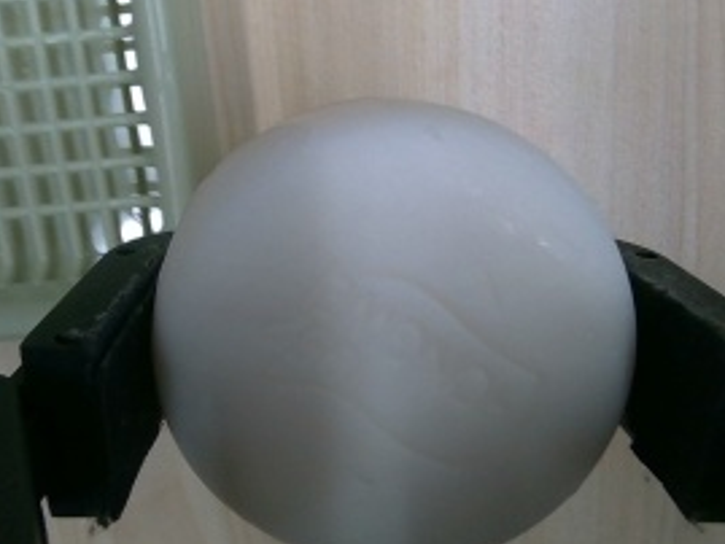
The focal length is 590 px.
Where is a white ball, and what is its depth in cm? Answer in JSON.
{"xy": [394, 319], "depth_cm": 6.9}
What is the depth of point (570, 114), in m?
0.157
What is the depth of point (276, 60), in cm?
15.1
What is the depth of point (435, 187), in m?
0.068
